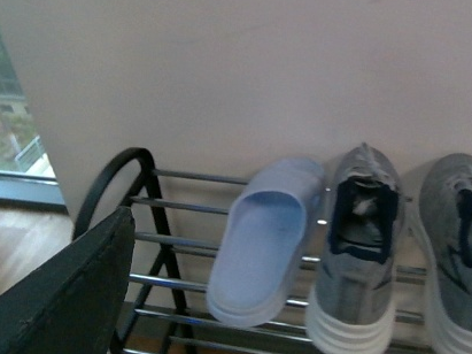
Left or right: which way must the jaws travel to line up with the sandal near [262, 238]? left
please estimate depth for the sandal near [262, 238]
Use centimeters. 50
Estimate the vertical offset, in the gripper frame, from the end-effector axis to the sandal near [262, 238]. Use centimeters. Use signs: + is down. 29
